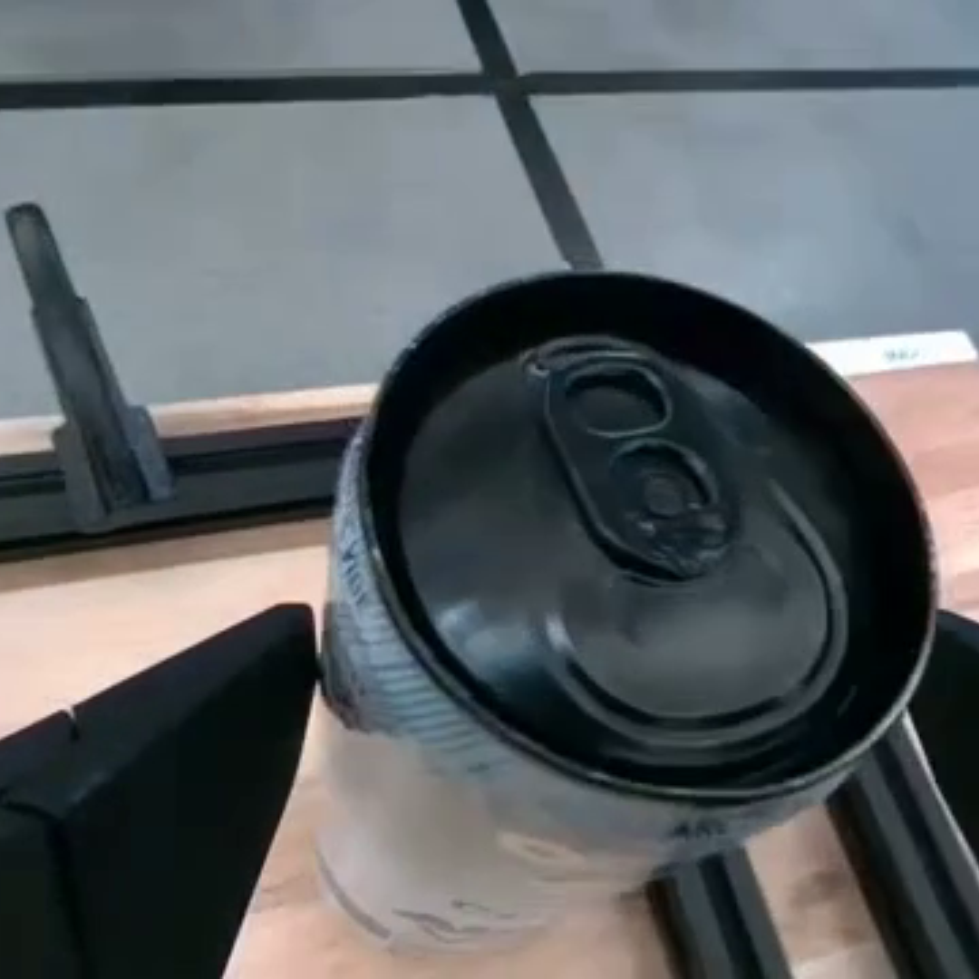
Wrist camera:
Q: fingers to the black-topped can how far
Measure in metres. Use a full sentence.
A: The black-topped can lies roughly 0.035 m from the fingertips.
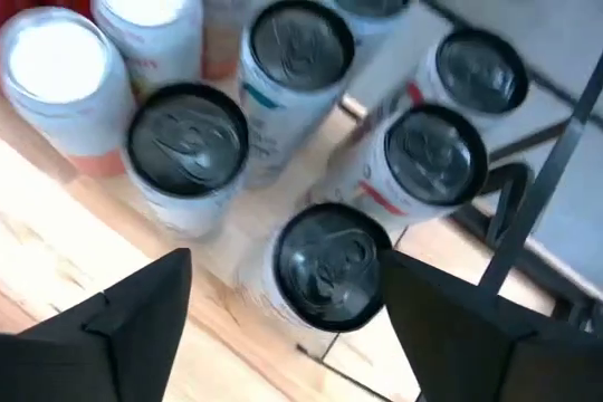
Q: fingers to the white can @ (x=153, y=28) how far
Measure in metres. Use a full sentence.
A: The white can @ (x=153, y=28) lies roughly 0.161 m from the fingertips.
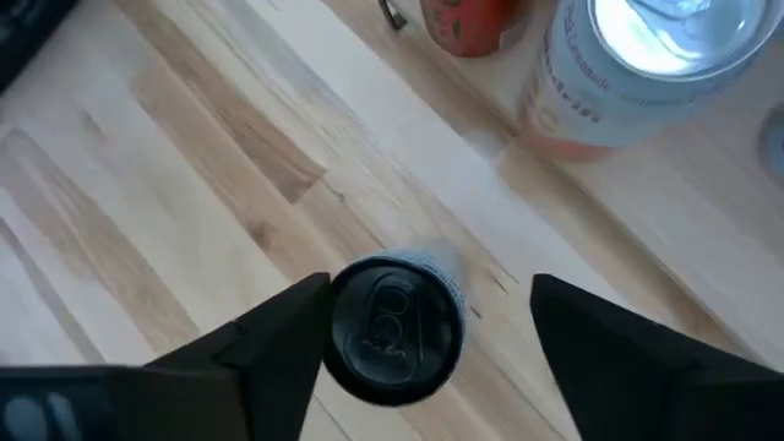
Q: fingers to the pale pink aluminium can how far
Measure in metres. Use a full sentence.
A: The pale pink aluminium can lies roughly 0.093 m from the fingertips.
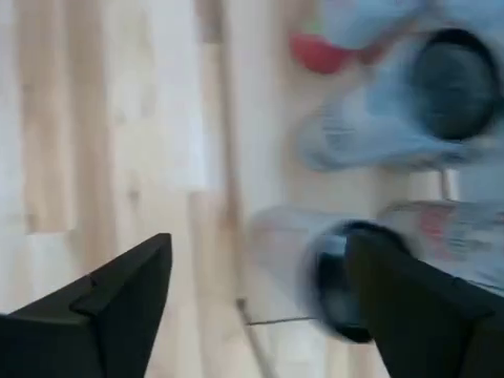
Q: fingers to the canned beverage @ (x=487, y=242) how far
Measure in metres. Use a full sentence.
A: The canned beverage @ (x=487, y=242) lies roughly 0.162 m from the fingertips.
